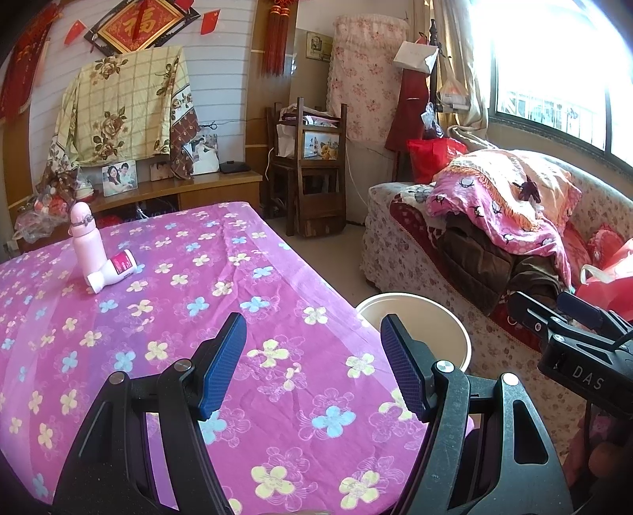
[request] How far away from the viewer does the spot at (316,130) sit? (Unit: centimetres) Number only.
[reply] 140.5
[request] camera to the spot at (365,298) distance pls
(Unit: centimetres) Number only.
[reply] 111.0
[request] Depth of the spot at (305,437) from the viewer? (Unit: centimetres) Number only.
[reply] 19.3
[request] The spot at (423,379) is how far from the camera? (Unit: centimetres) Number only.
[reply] 6.9
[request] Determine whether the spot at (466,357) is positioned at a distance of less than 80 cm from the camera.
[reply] yep
